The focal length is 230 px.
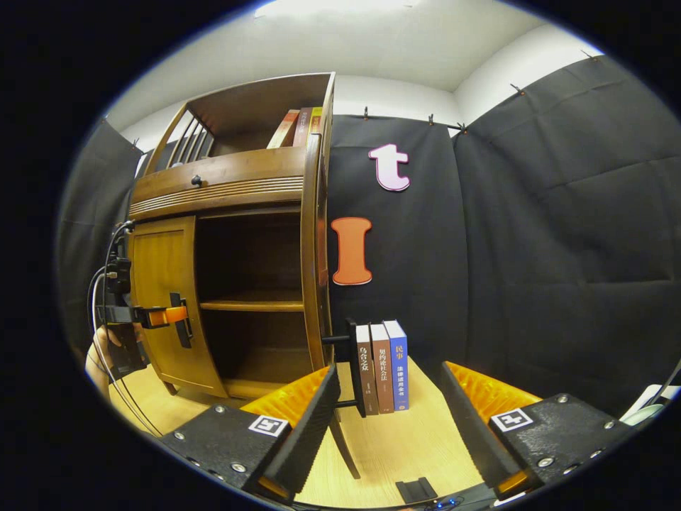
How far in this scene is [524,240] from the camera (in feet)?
2.262

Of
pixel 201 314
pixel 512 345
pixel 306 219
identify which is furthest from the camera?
pixel 512 345

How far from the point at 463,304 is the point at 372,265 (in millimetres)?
526

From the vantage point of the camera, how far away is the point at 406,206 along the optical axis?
1073 mm

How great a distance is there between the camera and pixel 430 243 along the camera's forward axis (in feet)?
3.443

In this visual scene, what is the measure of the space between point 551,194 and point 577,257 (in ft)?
0.967

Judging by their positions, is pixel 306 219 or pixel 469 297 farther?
pixel 469 297

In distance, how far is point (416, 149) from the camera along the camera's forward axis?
3.713 ft

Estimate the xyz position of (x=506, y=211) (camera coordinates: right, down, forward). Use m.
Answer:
(0.715, -0.232, 0.792)

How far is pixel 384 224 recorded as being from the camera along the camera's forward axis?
1.062 metres

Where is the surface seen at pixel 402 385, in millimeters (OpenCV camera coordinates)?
(148, 391, 495)

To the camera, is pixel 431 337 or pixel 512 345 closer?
pixel 512 345

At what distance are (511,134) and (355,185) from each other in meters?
0.843

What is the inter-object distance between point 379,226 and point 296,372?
796 mm

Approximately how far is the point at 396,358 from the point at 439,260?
70.2 cm

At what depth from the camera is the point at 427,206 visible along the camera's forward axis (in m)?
1.072

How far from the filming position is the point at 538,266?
0.614 metres

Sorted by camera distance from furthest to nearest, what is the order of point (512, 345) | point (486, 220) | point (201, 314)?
point (486, 220)
point (512, 345)
point (201, 314)

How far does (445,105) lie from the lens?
194.8 centimetres

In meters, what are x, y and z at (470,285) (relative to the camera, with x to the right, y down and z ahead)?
(0.659, 0.176, 1.018)

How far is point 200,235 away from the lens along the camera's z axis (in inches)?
19.85

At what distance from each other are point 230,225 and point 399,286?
30.66 inches
